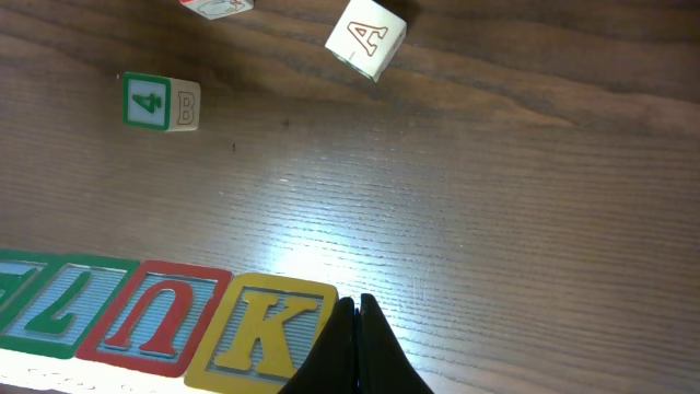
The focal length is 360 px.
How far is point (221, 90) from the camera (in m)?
0.22
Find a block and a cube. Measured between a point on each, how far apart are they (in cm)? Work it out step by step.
Block: at (368, 34), depth ~ 17.3 cm
Cube: at (161, 99), depth ~ 19.4 cm
Difference in the image plane ~ 11.5 cm
Depth difference = 19.4 - 17.3 = 2.1 cm
Distance = sqrt(difference in the image plane**2 + depth difference**2) = sqrt(11.5**2 + 2.1**2) = 11.7 cm
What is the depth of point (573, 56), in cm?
18.7
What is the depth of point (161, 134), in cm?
23.0
